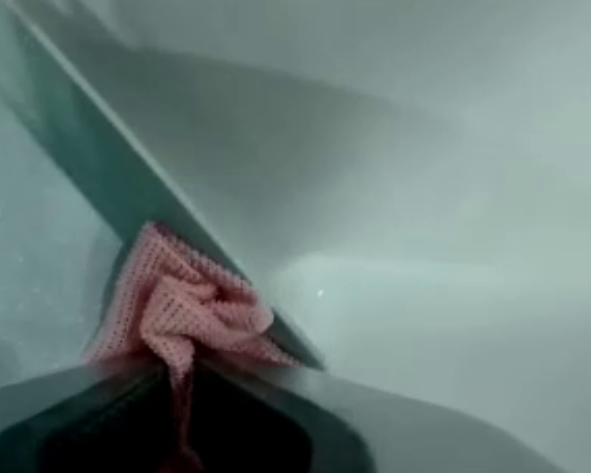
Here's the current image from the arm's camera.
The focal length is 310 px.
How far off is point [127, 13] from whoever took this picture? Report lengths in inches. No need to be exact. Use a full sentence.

In this image, the depth of point [127, 13] is roughly 3 in.

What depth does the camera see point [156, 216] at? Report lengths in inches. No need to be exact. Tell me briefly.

In camera coordinates, point [156, 216] has a depth of 4 in.

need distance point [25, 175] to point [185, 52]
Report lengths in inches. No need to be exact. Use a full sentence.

A straight line from point [25, 175] to point [185, 52] would be 3 in long.

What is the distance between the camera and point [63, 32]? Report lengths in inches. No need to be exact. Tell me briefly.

The depth at point [63, 32] is 3 in.

